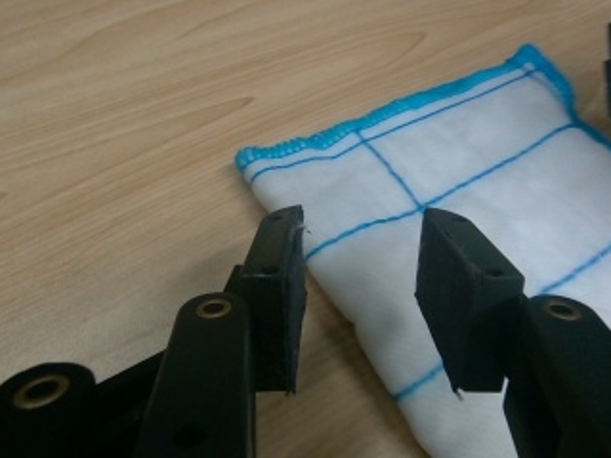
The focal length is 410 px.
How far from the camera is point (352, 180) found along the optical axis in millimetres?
147

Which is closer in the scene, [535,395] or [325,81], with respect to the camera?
[535,395]

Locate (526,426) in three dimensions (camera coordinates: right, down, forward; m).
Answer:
(0.036, 0.032, 0.065)

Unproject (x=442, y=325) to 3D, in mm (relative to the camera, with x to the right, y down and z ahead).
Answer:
(28, 20, 84)

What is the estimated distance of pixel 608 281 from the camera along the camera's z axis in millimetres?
141

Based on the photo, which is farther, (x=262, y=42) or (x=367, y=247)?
(x=262, y=42)

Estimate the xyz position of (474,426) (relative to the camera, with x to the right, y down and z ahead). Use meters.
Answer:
(0.042, 0.049, 0.101)

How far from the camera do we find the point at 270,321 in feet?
0.239

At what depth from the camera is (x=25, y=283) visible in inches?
4.80

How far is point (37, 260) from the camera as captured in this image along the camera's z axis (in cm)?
12.6

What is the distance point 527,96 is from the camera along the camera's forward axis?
0.182 metres

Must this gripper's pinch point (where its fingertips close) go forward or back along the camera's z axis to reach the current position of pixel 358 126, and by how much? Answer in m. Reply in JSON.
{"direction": "forward", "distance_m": 0.049}

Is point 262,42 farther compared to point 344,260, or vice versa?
point 262,42

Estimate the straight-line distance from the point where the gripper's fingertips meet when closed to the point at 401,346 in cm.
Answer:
3.0

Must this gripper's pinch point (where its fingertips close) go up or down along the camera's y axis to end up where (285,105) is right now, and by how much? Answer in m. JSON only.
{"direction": "up", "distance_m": 0.056}

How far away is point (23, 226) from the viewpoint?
0.131 metres

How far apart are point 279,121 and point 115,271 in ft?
0.266

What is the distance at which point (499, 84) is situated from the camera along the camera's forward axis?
7.24 inches

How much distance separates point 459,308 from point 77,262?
0.360 ft

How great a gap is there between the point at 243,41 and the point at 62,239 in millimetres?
113

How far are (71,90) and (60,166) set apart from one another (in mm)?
36

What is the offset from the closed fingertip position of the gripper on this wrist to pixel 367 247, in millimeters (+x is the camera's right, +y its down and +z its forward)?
(4, -1, 20)

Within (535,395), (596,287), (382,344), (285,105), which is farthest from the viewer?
(285,105)

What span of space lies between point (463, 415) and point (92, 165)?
13.8 centimetres

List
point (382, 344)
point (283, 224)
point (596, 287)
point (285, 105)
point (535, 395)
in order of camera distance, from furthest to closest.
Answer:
1. point (285, 105)
2. point (596, 287)
3. point (382, 344)
4. point (283, 224)
5. point (535, 395)

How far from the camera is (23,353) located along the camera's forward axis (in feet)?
0.370
